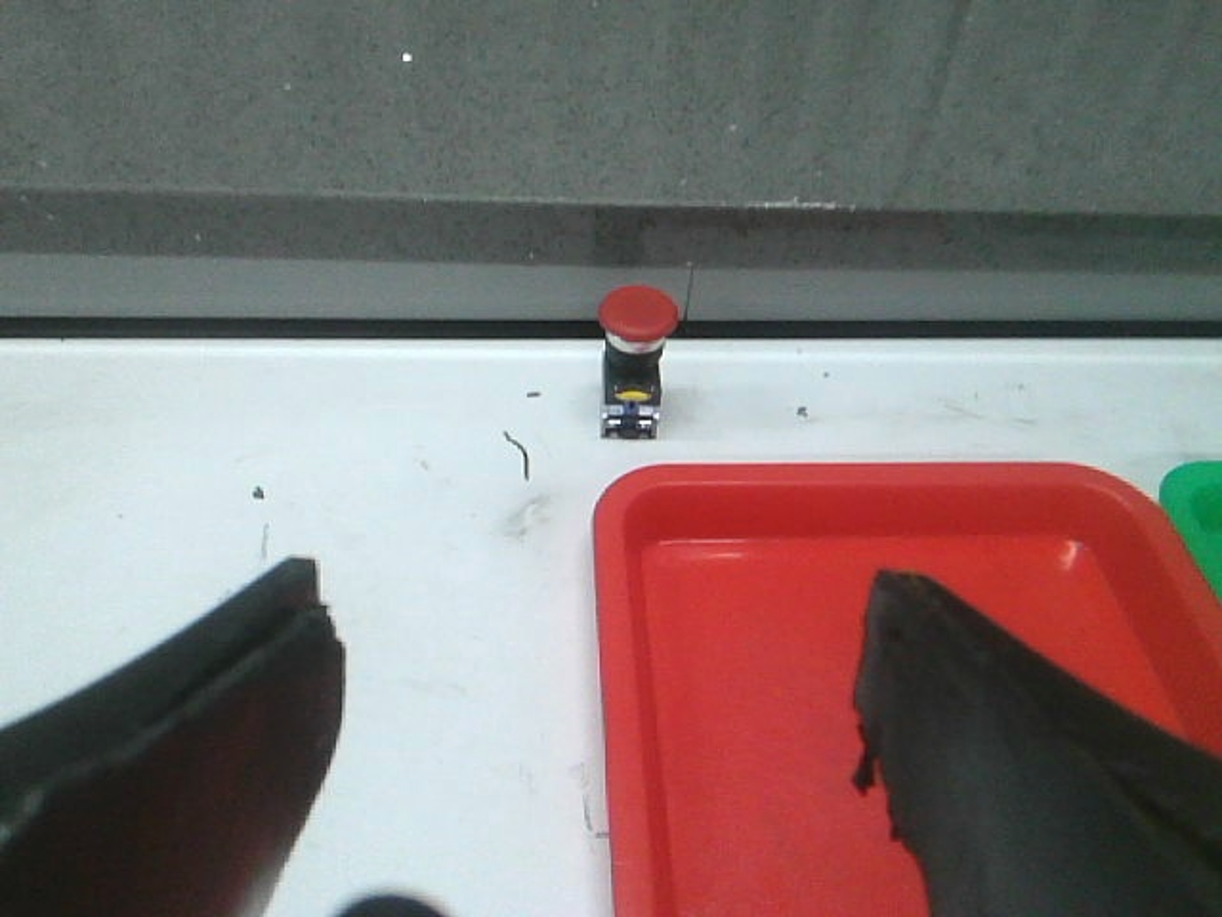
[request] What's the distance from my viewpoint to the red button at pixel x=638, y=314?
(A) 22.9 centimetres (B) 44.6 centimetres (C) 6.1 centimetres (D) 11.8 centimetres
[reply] (B)
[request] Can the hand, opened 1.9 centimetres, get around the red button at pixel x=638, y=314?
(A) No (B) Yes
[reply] (A)
